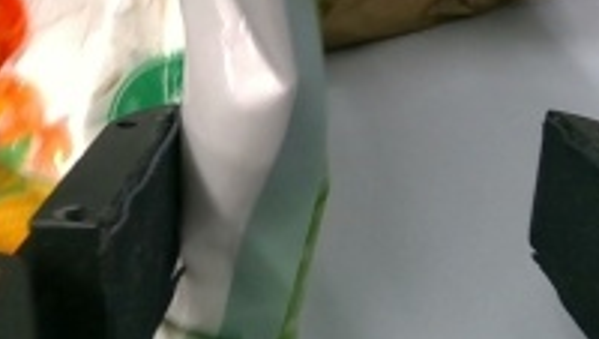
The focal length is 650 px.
Query: Is point x=558, y=28 at a shallower depth than point x=103, y=256?
Result: No.
Query: Is point x=459, y=157 at a shallower depth than point x=136, y=49?
Result: No.
Query: Is point x=303, y=196 at a shallower depth than point x=471, y=13?
Result: Yes.
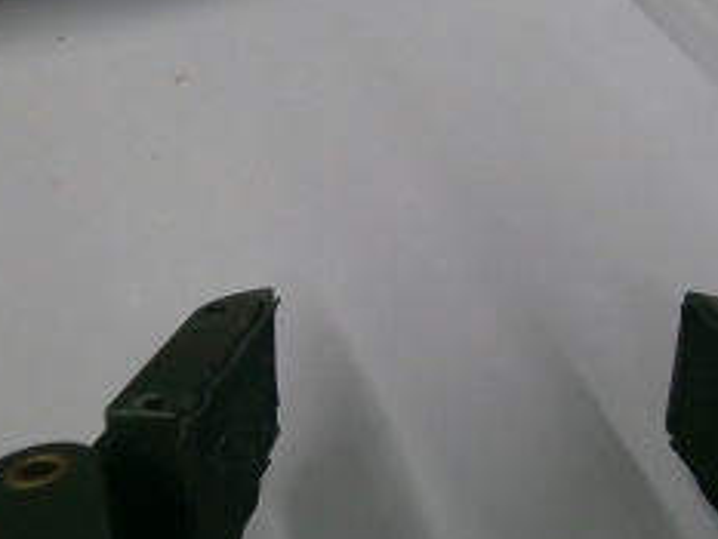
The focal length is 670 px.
Query: Is point x=580, y=374 at a shallower depth than point x=214, y=395?
Result: No.
Query: Is point x=134, y=475 at a shallower depth than point x=633, y=408?
Result: Yes.
Query: Is point x=697, y=343 at a shallower depth than point x=285, y=371?
Result: Yes.
